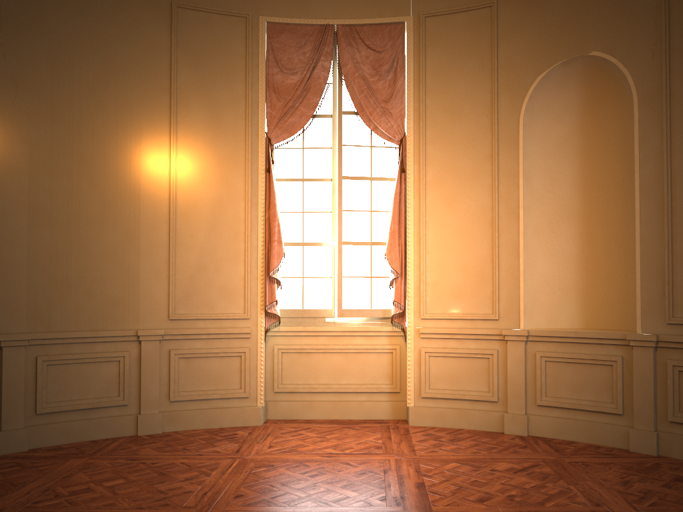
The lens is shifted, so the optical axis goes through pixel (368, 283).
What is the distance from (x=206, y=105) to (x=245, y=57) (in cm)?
58

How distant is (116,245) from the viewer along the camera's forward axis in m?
4.97

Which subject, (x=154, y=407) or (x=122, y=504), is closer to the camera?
(x=122, y=504)

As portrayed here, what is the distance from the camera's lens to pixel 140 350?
505cm

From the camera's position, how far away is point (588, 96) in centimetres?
516

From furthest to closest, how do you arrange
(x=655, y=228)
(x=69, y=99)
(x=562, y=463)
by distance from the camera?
(x=69, y=99), (x=655, y=228), (x=562, y=463)

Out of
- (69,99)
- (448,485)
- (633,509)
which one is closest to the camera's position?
(633,509)

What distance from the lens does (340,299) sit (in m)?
5.56

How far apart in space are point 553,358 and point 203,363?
303 centimetres

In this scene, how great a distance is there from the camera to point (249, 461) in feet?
13.8

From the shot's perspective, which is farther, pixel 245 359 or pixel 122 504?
pixel 245 359

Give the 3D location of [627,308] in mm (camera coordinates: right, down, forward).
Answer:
(2145, 207, 4895)

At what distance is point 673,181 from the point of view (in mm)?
4327

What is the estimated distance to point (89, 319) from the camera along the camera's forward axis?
4.84 m

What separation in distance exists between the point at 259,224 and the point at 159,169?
98 centimetres

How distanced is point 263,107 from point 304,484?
343 centimetres

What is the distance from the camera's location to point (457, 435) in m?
5.00

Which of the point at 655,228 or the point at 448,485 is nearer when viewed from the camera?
the point at 448,485

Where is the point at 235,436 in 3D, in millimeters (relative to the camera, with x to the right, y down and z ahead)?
(-1113, 1281, 4947)

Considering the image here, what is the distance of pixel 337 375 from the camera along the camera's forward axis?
5666mm

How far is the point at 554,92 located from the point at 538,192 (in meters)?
0.88

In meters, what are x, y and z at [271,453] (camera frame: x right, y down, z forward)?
(-0.72, 1.27, 4.40)

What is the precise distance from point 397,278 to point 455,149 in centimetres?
128
